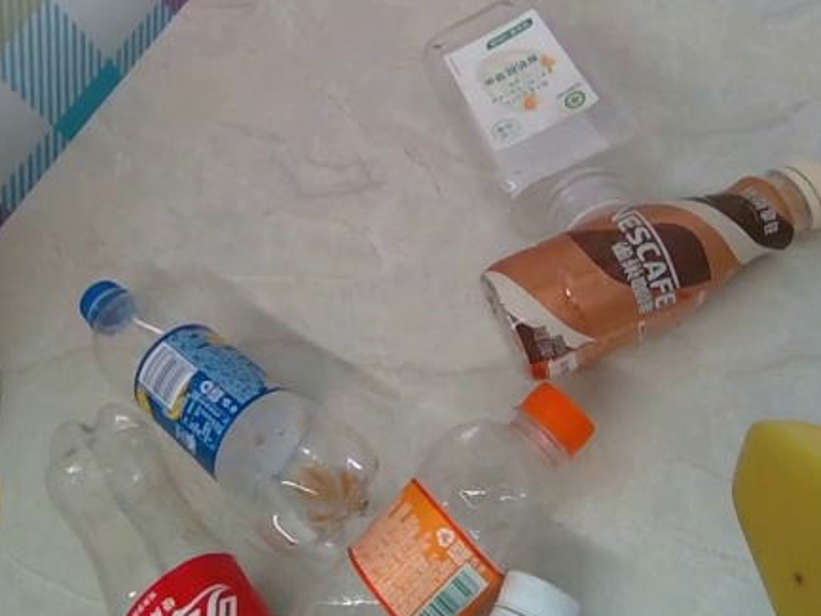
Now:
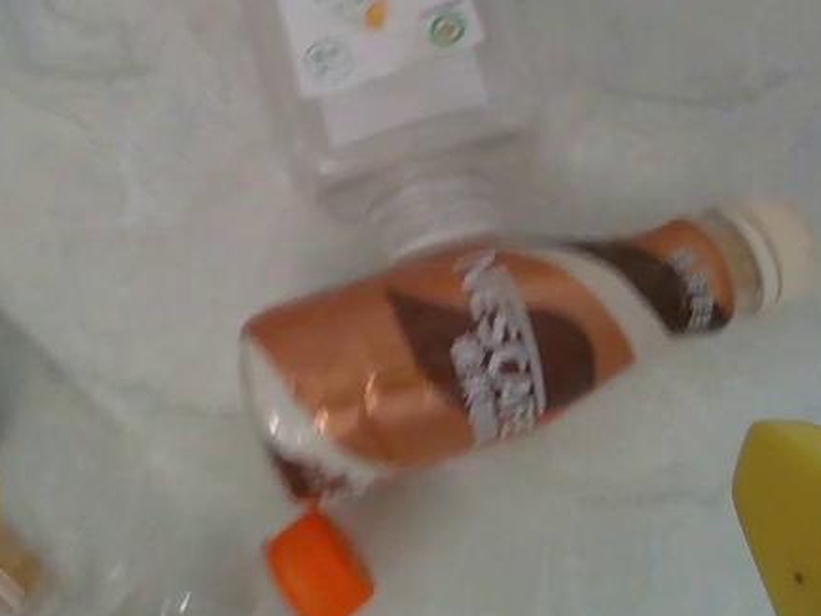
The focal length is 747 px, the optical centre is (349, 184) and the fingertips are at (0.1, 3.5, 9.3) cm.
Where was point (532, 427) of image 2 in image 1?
[676, 304]
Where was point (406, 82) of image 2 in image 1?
[556, 131]
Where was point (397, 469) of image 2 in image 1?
[595, 339]
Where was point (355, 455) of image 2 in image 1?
[567, 326]
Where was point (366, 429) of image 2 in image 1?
[570, 305]
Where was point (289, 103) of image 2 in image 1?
[486, 156]
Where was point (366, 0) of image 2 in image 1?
[523, 96]
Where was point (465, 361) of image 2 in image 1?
[622, 252]
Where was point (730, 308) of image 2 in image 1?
[790, 218]
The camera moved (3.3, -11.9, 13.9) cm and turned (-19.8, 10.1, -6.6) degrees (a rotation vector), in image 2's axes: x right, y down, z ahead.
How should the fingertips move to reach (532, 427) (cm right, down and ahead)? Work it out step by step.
In image 1: (676, 304)
Lens distortion: small
Corrected for the turn = (676, 304) rotated by (19.8, -10.1, 6.6) degrees = (527, 71)
Disparity in y = 71 - 427 = -356 px
Pixels from centre = 71 - 184 = -113 px
Depth = (focal length · move down - pixels from centre · move ahead) / disparity = (747 · (-11.9) - (-113) · 13.9) / (-356) = (-8889.3 - (-1570.7)) / (-356) = -7318.6 / (-356) = 20.6 cm
Right of the camera = (x - centre x) · depth / focal length = (532 - 349) · 20.6 / 747 = 5.0 cm
Down from the camera = (y - centre y) · depth / focal length = (427 - 184) · 20.6 / 747 = 6.7 cm
Offset = (right, down, depth) - fingertips = (5.0, 6.7, 20.6) - (0.1, 3.5, 9.3) = (4.9, 3.2, 11.3) cm
Between the fingers? no
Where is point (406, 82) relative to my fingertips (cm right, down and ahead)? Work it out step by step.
In image 1: (556, 131)
Lens distortion: small
Corrected for the turn = (556, 131) rotated by (19.8, -10.1, 6.6) degrees = (450, -121)
Disparity in y = -121 - 82 = -203 px
Pixels from centre = -121 - 184 = -305 px
Depth = (focal length · move down - pixels from centre · move ahead) / disparity = (747 · (-11.9) - (-305) · 13.9) / (-203) = (-8889.3 - (-4239.5)) / (-203) = -4649.8 / (-203) = 22.9 cm
Right of the camera = (x - centre x) · depth / focal length = (406 - 349) · 22.9 / 747 = 1.7 cm
Down from the camera = (y - centre y) · depth / focal length = (82 - 184) · 22.9 / 747 = -3.1 cm
Offset = (right, down, depth) - fingertips = (1.7, -3.1, 22.9) - (0.1, 3.5, 9.3) = (1.6, -6.6, 13.6) cm
Between the fingers? no
